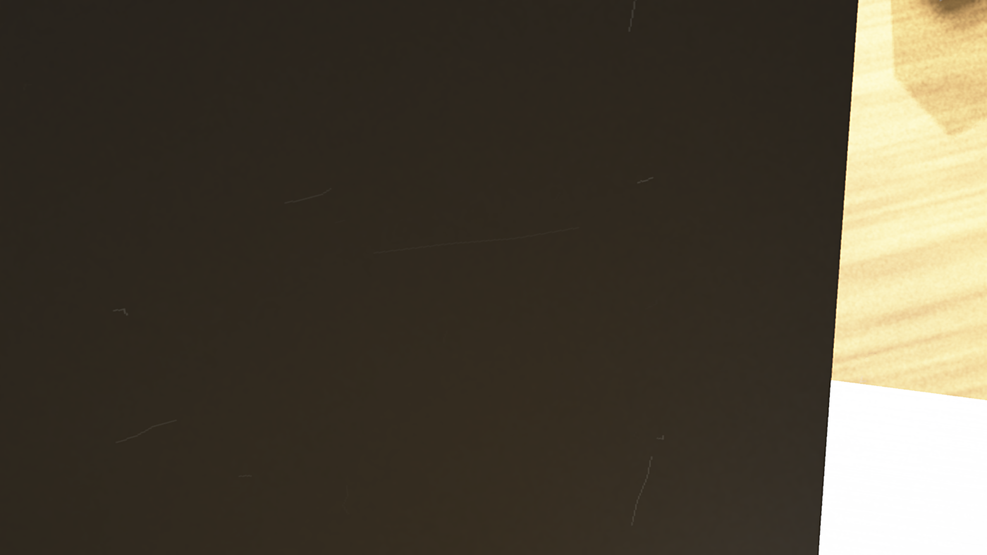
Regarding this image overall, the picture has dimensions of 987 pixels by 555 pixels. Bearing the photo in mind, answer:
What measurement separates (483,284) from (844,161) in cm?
6.8

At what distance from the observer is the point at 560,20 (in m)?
0.592

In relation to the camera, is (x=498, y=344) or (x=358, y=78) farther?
(x=498, y=344)

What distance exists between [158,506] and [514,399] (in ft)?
0.226

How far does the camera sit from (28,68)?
56.2 cm

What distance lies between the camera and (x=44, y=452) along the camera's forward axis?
641 millimetres

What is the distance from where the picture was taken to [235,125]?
0.588m

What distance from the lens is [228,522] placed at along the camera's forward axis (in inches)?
26.59

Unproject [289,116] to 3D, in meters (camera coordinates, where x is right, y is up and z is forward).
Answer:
(-0.033, 0.026, 0.590)

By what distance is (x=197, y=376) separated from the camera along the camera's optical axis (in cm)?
63.7

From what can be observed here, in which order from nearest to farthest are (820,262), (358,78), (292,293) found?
1. (358,78)
2. (292,293)
3. (820,262)

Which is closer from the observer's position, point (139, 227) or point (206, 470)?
point (139, 227)

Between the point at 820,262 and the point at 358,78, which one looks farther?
the point at 820,262

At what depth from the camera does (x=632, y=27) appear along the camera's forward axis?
23.58 inches

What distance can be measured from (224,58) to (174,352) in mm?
75

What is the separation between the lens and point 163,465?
2.149 feet

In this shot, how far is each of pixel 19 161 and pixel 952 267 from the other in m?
0.471

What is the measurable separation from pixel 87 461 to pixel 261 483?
3.7 centimetres

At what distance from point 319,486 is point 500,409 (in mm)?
37

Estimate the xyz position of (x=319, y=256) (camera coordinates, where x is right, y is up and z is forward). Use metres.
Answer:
(-0.030, 0.004, 0.621)

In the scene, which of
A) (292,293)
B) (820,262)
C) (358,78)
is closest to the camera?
(358,78)

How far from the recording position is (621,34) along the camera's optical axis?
23.61 inches

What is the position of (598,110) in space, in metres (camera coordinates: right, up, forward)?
(0.018, 0.028, 0.613)
